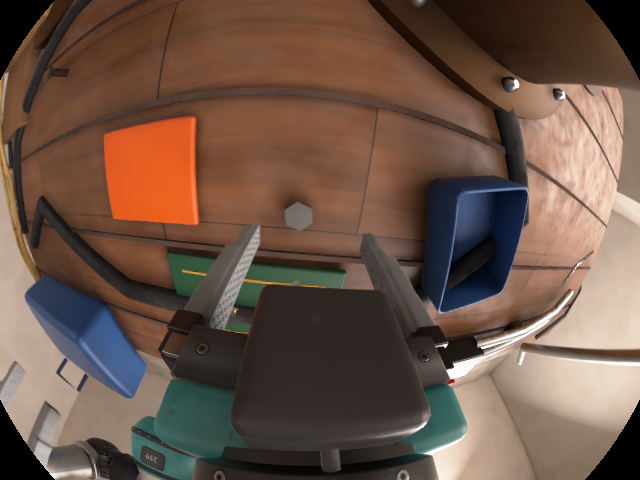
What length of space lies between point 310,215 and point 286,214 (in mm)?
20

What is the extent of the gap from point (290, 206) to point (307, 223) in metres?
0.021

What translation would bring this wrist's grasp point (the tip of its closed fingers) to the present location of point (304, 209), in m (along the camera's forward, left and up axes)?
(0.008, 0.006, 0.024)

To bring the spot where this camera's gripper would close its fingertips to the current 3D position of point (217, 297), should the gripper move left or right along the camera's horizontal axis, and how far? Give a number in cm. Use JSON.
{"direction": "left", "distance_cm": 3.8}

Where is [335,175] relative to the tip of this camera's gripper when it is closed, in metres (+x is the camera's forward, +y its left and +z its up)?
(0.008, -0.020, 0.053)

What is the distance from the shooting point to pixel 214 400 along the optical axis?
0.121 feet

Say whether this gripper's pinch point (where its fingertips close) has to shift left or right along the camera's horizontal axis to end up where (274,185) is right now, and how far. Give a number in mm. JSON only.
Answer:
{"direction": "left", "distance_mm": 32}

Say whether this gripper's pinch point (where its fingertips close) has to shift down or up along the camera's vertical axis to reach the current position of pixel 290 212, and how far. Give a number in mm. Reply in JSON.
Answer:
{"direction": "up", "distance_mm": 21}

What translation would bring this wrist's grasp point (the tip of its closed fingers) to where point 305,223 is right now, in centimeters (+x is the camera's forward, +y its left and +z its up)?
(1.4, 0.5, 1.2)

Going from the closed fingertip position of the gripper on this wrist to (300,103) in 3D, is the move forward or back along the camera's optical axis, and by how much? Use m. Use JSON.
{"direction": "back", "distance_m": 0.020}

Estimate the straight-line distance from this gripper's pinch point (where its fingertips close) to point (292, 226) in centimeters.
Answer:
2.4

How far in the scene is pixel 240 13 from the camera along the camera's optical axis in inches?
4.05

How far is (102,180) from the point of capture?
157mm

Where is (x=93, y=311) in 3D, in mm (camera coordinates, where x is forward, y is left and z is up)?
(205, 387, -122)

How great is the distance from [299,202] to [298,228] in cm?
2.3

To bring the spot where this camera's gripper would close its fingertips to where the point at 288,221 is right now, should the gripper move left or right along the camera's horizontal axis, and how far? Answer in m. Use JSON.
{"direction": "left", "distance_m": 0.020}

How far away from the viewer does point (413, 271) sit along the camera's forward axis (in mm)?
225

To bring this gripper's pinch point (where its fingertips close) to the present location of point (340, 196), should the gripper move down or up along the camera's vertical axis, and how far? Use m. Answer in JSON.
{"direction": "up", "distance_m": 0.036}

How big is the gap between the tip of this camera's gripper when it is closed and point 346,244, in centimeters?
5.0

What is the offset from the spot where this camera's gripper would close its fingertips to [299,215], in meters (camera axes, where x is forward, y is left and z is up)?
(0.011, 0.010, 0.019)
